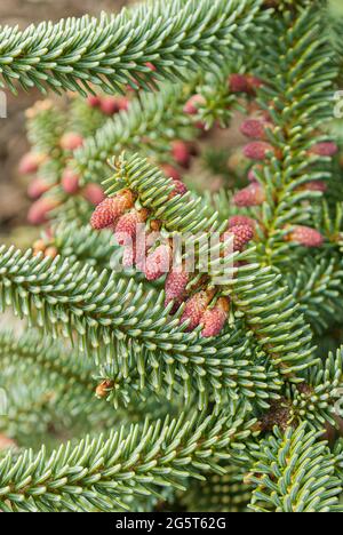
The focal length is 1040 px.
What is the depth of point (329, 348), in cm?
41.6
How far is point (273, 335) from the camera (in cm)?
32.1
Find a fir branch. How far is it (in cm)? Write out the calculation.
Location: (239, 286)
Endpoints: (122, 156), (312, 364)
Apparent span = √((312 − 122)² + (364 − 156)²) = 282 px
Real span ≈ 8.5 cm
Depth = focal length × real span ÷ apparent span = 1040 × 8.5 ÷ 282 = 31.3 cm
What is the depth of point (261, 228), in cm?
38.5
